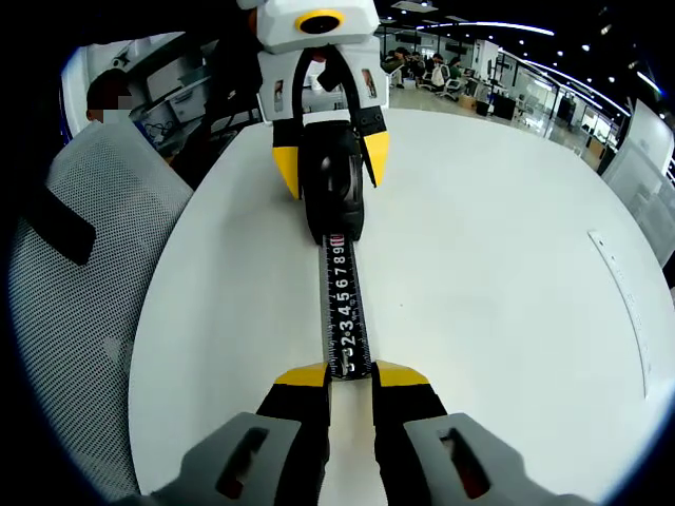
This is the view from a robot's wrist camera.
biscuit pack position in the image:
Not in the image.
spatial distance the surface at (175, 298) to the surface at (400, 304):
18.9 centimetres.
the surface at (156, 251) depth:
20.7 centimetres.
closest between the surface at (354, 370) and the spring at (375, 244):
No spring visible.
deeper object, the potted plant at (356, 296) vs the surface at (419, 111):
Can't see any potted plant.
